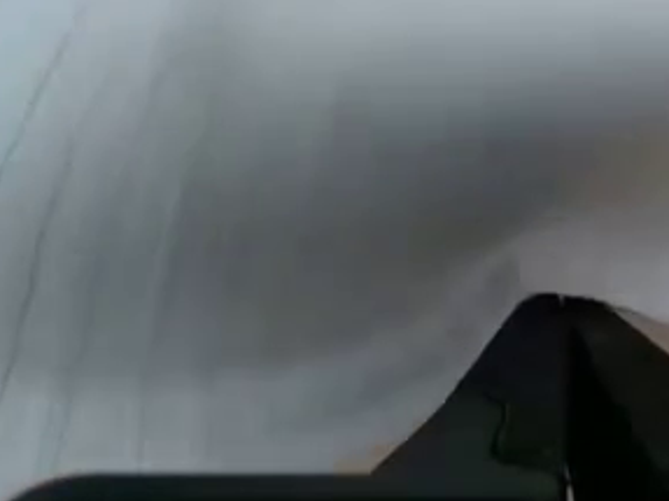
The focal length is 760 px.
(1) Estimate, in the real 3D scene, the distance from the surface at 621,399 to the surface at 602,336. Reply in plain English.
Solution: A string stretched from the surface at 621,399 to the surface at 602,336 would measure 0.6 in.
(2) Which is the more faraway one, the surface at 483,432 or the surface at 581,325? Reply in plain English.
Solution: Out of the surface at 483,432 and the surface at 581,325, the one further from the camera is the surface at 581,325.
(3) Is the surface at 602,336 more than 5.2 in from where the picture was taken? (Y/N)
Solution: N
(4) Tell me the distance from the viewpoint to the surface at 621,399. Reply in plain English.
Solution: The surface at 621,399 has a depth from the camera of 2.7 in.
